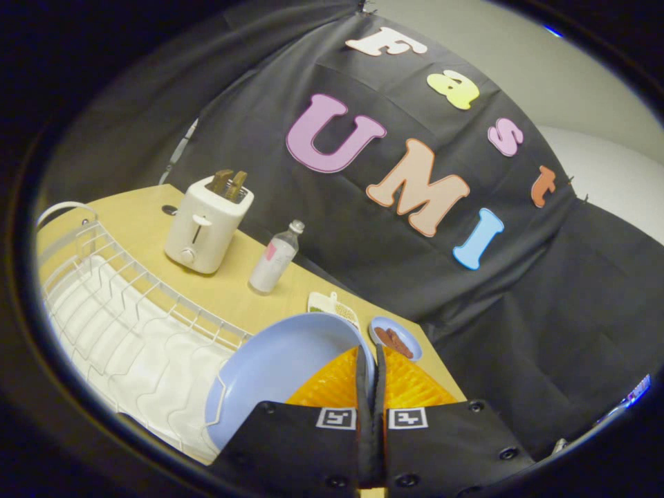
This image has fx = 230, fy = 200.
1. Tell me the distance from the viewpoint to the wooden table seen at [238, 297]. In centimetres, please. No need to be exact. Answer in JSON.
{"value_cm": 47}
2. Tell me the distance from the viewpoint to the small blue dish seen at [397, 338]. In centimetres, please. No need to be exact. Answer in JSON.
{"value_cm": 64}
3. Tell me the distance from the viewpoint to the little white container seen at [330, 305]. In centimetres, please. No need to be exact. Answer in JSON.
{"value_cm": 62}
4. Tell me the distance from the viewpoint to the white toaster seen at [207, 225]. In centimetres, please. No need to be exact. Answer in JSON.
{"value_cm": 39}
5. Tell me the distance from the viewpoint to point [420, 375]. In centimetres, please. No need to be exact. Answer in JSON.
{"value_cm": 9}
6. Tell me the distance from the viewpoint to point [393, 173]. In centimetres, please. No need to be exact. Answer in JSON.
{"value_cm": 79}
